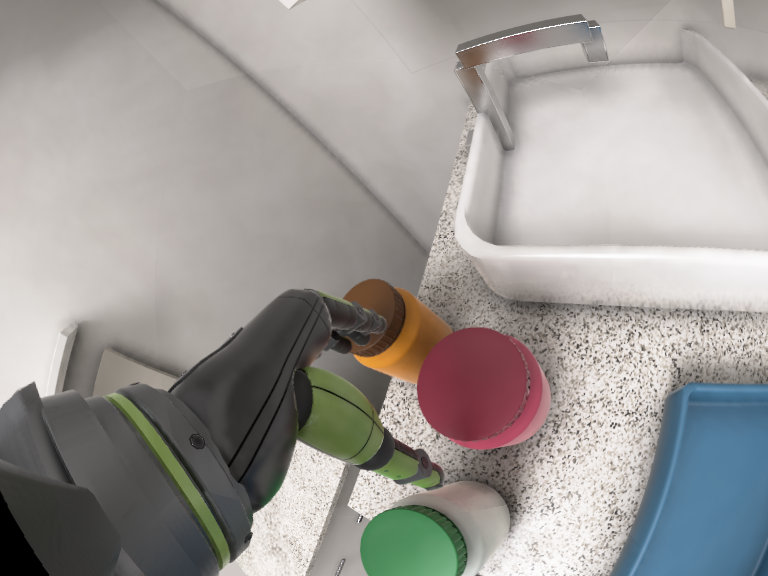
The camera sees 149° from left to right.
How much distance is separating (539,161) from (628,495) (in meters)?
0.436

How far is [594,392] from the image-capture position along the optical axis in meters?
0.224

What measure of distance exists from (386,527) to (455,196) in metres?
0.458

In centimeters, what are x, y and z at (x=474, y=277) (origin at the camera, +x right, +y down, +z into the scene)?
(12.0, -1.4, 37.3)

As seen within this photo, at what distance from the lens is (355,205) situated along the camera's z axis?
1025 millimetres

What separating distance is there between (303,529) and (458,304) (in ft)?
1.935

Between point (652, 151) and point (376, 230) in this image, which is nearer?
point (652, 151)

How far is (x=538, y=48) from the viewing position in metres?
0.233

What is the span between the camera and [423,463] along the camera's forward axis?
128 mm

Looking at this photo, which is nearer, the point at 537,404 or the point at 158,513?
the point at 158,513

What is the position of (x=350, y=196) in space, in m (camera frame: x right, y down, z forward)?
(-0.120, -0.327, 1.004)

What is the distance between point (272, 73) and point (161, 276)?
63.3 cm

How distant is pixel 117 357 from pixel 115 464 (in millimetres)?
675

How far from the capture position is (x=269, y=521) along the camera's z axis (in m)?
0.529

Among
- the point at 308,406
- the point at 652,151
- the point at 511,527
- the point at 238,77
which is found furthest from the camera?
the point at 238,77

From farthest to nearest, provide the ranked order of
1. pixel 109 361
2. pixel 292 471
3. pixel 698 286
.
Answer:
pixel 292 471
pixel 109 361
pixel 698 286

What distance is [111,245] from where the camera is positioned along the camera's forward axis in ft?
1.463

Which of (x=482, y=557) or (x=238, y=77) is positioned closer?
(x=482, y=557)

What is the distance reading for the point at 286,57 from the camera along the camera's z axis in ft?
1.908

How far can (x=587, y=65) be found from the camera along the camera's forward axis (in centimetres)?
37.1

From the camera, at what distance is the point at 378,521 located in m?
0.168

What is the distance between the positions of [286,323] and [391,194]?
102.6 centimetres

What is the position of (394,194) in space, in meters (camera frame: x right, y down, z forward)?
(0.039, -0.351, 1.056)
